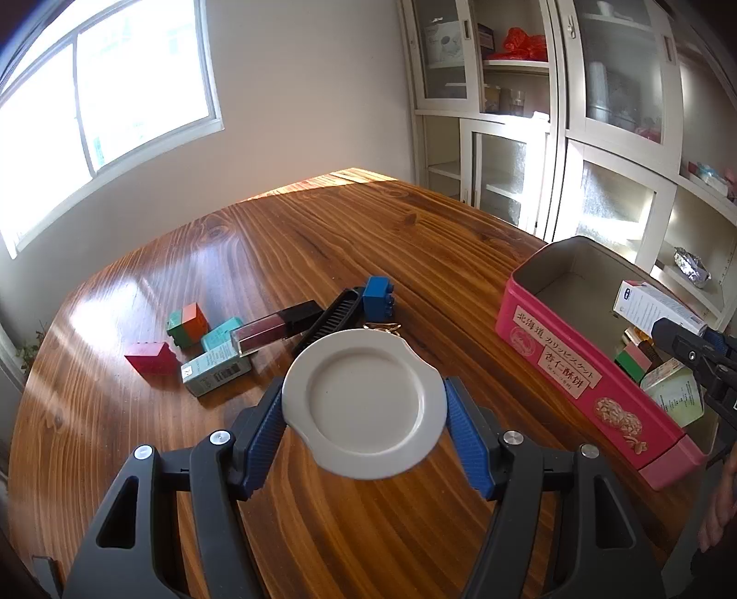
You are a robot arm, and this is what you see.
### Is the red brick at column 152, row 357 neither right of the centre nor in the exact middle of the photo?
Yes.

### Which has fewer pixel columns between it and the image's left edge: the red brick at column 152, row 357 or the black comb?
The red brick.

